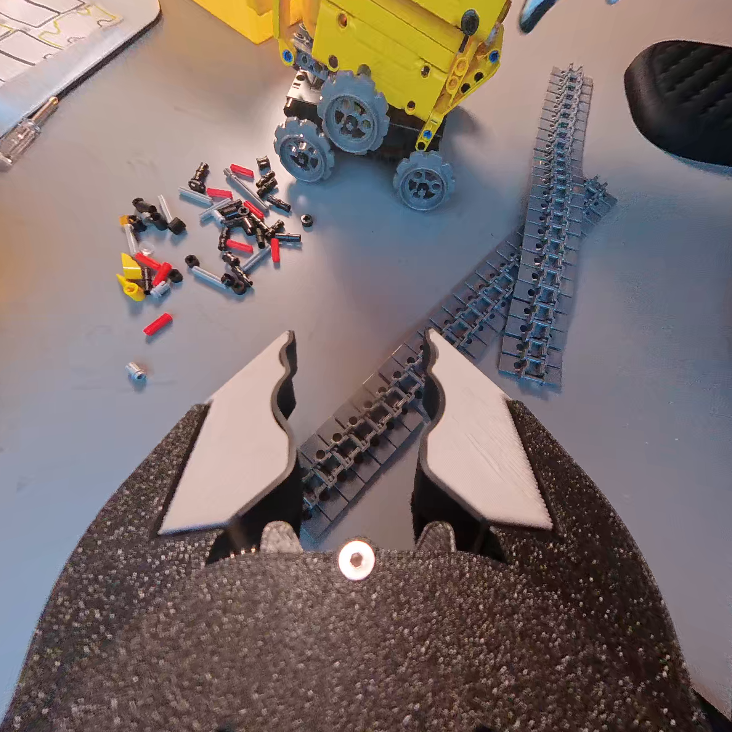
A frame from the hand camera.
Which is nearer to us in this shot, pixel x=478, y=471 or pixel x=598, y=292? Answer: pixel x=478, y=471
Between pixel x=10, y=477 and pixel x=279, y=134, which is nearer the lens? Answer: pixel x=10, y=477
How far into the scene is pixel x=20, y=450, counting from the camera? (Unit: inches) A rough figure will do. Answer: 6
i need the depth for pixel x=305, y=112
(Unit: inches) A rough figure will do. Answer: 8
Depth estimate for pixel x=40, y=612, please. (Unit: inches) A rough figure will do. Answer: 5
